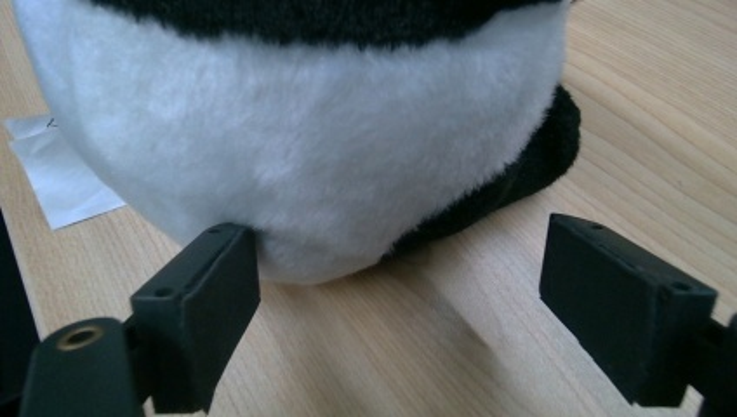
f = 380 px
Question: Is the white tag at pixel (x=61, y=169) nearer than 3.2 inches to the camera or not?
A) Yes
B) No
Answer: B

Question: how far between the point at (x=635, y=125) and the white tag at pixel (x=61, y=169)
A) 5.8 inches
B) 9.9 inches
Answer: B

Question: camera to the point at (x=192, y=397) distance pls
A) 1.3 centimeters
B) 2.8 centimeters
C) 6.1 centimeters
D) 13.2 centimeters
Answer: C

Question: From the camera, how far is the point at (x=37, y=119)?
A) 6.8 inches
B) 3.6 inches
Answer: A

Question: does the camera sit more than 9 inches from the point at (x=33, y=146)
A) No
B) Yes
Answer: A

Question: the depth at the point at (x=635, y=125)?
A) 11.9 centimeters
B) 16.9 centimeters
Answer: B

